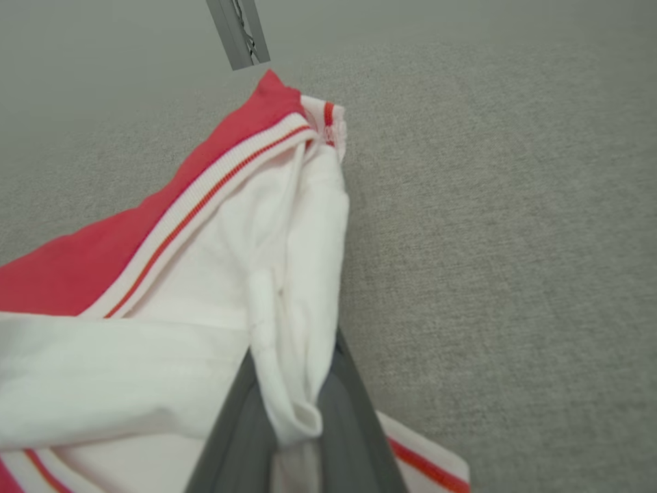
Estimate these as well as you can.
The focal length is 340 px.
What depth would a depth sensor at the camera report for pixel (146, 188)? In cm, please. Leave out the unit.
18.3

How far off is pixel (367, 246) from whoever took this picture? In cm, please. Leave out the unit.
13.4

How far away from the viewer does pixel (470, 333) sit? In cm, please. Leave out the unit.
10.8

